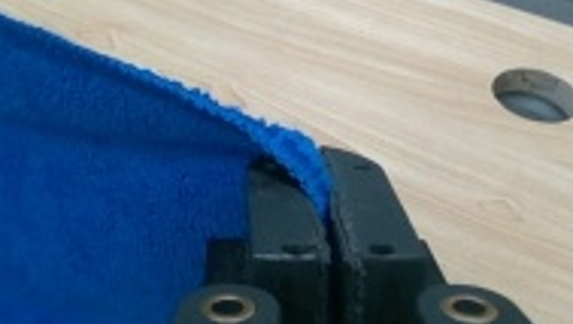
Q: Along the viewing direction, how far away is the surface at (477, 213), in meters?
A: 0.323 meters
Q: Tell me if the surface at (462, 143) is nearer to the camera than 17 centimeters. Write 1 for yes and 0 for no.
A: 0
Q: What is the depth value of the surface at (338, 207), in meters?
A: 0.093 meters
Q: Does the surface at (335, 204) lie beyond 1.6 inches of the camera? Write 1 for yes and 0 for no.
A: 1
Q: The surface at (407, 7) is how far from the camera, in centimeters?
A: 45.3 centimeters
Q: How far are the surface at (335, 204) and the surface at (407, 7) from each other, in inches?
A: 15.1 inches
